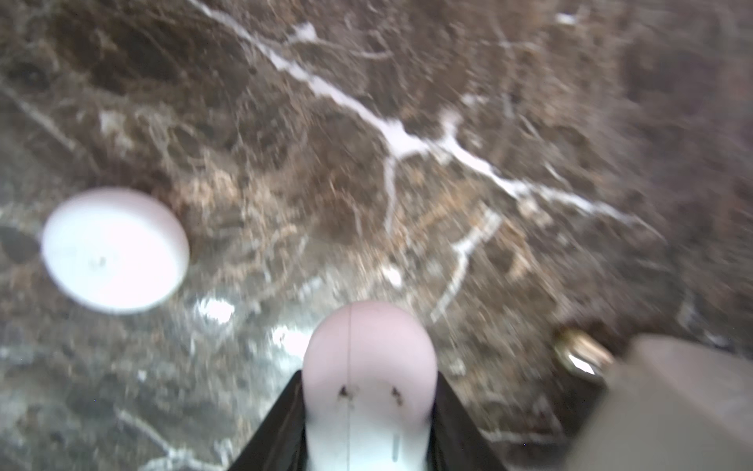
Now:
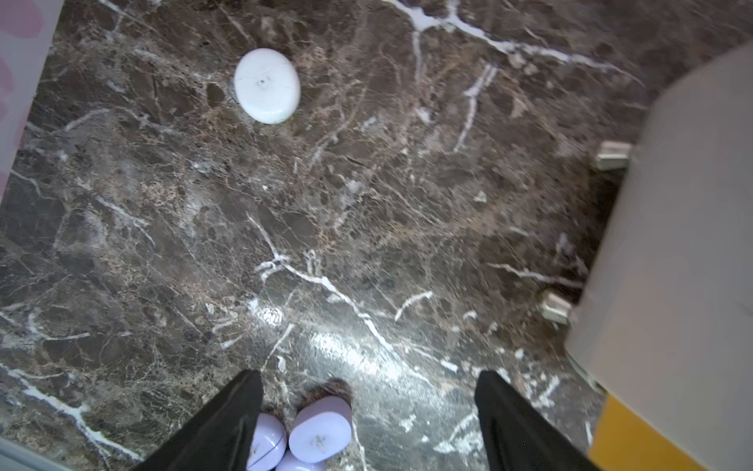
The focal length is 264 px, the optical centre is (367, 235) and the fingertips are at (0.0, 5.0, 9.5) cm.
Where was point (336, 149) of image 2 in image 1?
[259, 320]
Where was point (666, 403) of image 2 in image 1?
out of view
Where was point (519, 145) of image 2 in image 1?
[512, 308]
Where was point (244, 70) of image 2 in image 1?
[61, 240]
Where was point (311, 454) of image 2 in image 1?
out of view
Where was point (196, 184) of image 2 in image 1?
[10, 377]
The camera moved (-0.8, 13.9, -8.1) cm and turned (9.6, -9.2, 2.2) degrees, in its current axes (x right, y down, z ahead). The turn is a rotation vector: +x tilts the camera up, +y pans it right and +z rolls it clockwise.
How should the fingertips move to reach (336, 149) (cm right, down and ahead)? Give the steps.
In image 1: (259, 320)
Lens distortion: small
Corrected for the turn = (259, 320) rotated by (-9.6, 9.2, -2.2) degrees = (304, 370)
Disparity in y = 370 - 149 = 221 px
Pixels from centre = 370 - 235 = 135 px
Depth = (focal length * move down - pixels from centre * move ahead) / disparity = (264 * 13.9 - 135 * (-8.1)) / 221 = (3669.6 - (-1093.5)) / 221 = 4763.1 / 221 = 21.6 cm
Right of the camera ≈ -2.5 cm
Down from the camera ≈ -6.5 cm
Offset = (right, down, depth) - fingertips = (-2.5, -6.5, 21.6) - (0.0, 5.0, 9.5) = (-2.5, -11.5, 12.1) cm
Is that point where the fingertips would close? no
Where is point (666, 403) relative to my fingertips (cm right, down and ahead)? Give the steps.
In image 1: out of view, so can't triangulate
Estimated depth ≈ 11.6 cm
Right of the camera ≈ 13.2 cm
Down from the camera ≈ 7.0 cm
Offset = (right, down, depth) - fingertips = (13.2, 7.0, 11.6) - (0.0, 5.0, 9.5) = (13.2, 2.0, 2.1) cm
Is that point where the fingertips would close? no
